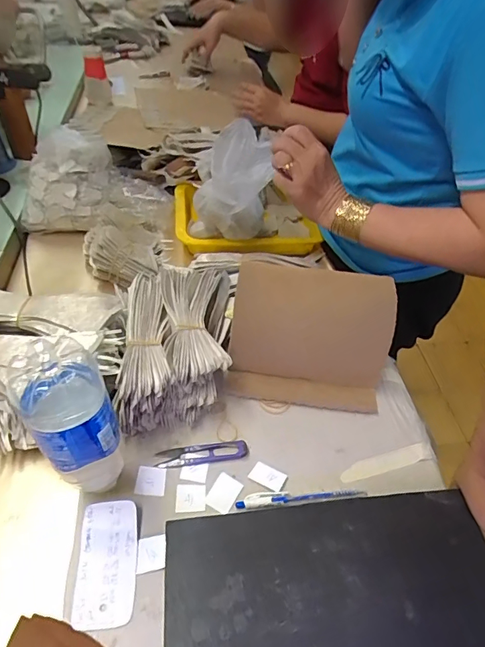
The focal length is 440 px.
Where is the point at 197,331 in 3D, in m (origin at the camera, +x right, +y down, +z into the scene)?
(-0.052, 0.010, 0.506)

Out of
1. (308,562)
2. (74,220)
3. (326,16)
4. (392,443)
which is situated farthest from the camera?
(326,16)

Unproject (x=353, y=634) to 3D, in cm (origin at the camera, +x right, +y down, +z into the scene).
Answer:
(9.2, 25.8, 36.1)

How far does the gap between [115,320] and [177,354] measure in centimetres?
9.8

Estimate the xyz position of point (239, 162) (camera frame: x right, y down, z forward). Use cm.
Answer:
(-0.4, -22.4, 60.6)

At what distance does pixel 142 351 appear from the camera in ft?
1.577

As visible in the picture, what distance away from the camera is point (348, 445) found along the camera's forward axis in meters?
0.502

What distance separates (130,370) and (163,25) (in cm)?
169.9

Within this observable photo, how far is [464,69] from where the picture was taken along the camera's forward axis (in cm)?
40.7

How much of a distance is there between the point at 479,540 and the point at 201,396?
0.307 m

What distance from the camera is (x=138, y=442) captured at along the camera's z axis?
49.2cm

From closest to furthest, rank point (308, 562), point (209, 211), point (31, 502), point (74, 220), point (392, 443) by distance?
point (308, 562) < point (31, 502) < point (392, 443) < point (209, 211) < point (74, 220)

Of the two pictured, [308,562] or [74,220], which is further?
[74,220]

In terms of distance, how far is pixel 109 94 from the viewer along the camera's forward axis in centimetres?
115.6

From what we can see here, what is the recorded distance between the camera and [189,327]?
0.504m

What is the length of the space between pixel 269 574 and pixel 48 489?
25.0cm

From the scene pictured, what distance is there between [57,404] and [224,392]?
248mm

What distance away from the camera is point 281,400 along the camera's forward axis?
53.4cm

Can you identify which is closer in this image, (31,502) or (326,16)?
(31,502)

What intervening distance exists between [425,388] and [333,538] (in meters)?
1.244

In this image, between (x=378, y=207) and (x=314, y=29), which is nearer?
(x=378, y=207)

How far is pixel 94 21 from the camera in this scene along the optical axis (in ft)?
4.885

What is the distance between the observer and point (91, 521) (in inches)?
16.58
